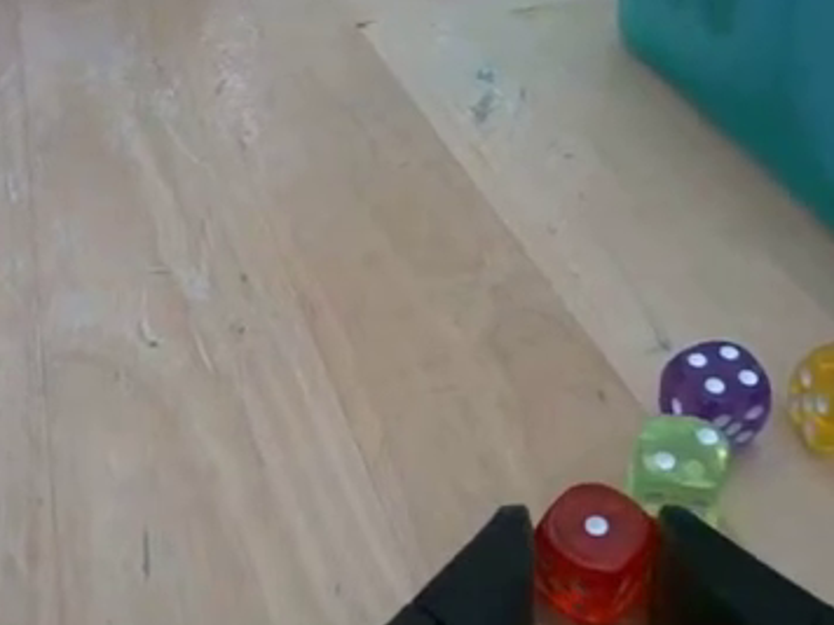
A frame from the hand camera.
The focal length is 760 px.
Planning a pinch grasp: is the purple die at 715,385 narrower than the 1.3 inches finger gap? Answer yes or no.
yes
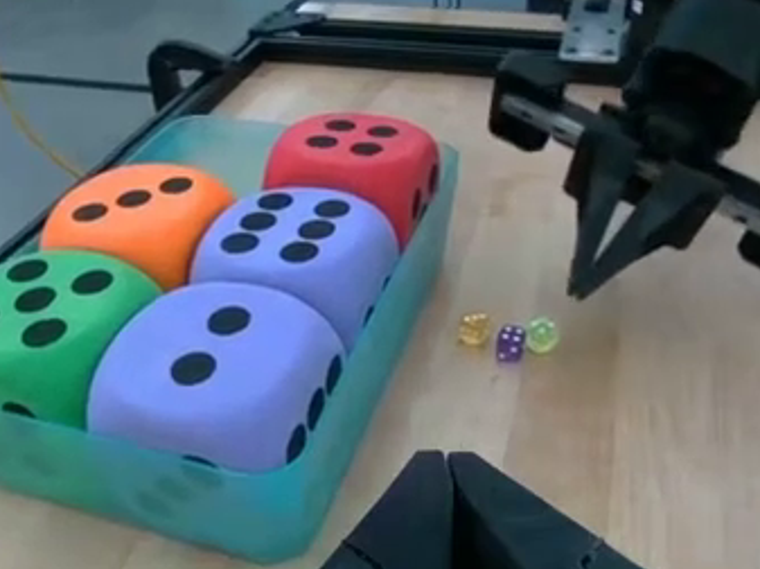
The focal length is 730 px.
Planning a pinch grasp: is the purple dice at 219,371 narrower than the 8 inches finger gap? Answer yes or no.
yes
